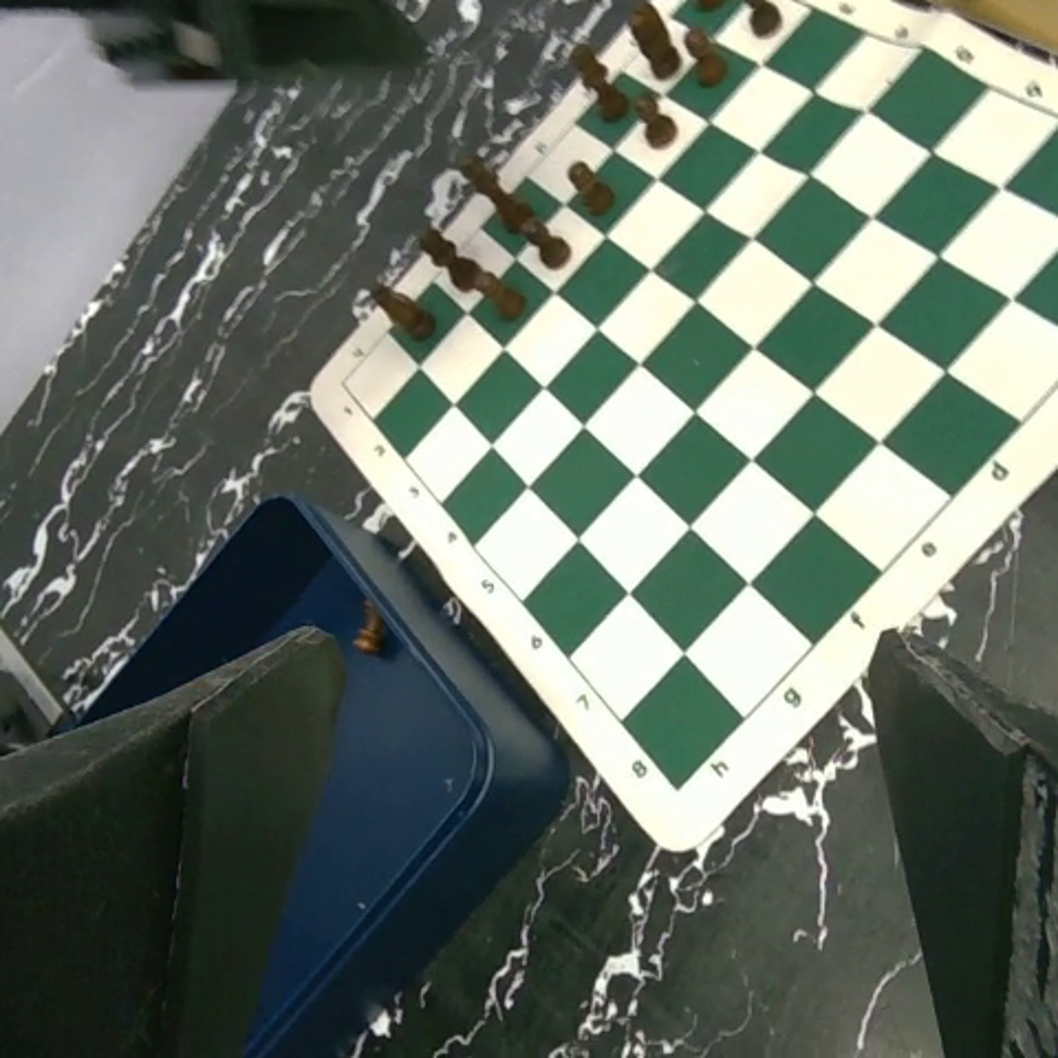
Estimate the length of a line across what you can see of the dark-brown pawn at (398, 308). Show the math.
Physical span ≈ 3.6 cm
Edge pixels: (372, 289), (430, 332)
Apparent span = √((430 - 372)² + (332 - 289)²) = 72 px
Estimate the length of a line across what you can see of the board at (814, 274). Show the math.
Physical span ≈ 33.2 cm
Edge pixels: (484, 623), (1023, 55)
Apparent span = √((1023 - 484)² + (623 - 55)²) = 783 px
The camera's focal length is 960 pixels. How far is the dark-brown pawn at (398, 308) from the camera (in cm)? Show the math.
Depth = focal length × physical span / apparent span = 960 × 3.6 / 72 = 48.0 cm
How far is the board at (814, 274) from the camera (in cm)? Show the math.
Depth = focal length × physical span / apparent span = 960 × 33.2 / 783 = 40.7 cm
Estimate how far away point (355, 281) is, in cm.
54.0
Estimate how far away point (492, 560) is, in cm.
43.0
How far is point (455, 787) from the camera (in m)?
0.399
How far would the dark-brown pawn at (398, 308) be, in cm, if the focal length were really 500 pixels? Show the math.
Depth = focal length × physical span / apparent span = 500 × 3.6 / 72 = 25.0 cm
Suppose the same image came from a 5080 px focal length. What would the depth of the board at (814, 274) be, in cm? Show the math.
Depth = focal length × physical span / apparent span = 5080 × 33.2 / 783 = 215.4 cm
